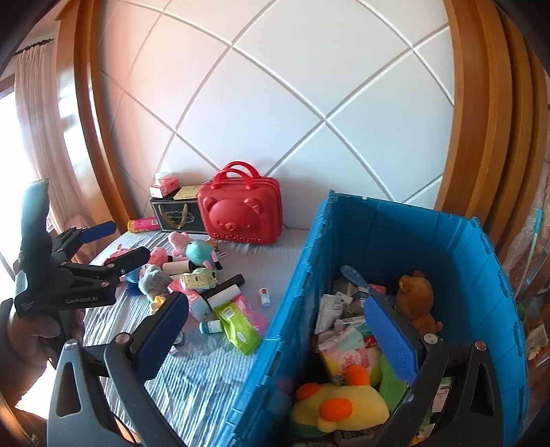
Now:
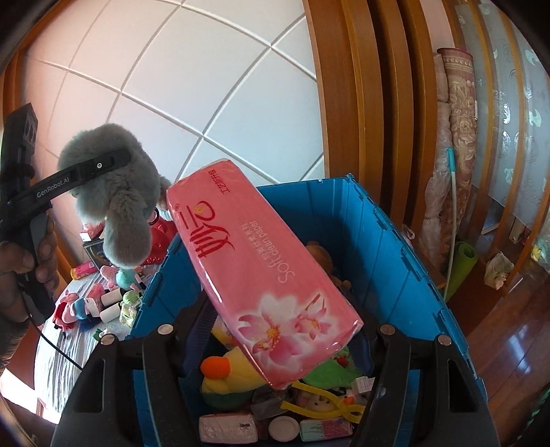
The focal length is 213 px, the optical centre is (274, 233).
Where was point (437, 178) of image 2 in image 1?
[523, 235]
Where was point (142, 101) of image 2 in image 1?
[258, 62]
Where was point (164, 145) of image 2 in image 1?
[277, 117]
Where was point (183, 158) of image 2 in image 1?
[296, 137]
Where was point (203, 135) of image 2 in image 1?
[326, 119]
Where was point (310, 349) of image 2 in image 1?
moved
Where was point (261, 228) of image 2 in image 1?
moved
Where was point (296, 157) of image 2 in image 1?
[414, 173]
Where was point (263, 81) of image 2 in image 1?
[401, 82]
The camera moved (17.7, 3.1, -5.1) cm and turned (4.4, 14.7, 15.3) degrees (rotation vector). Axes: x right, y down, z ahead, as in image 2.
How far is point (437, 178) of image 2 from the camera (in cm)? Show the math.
Same point in image 1: (523, 235)
Lens distortion: too large to triangulate
Depth by eye ≈ 71.4 cm
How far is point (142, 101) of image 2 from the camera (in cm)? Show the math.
Same point in image 1: (258, 62)
Lens distortion: too large to triangulate
Depth by eye ≈ 57.8 cm
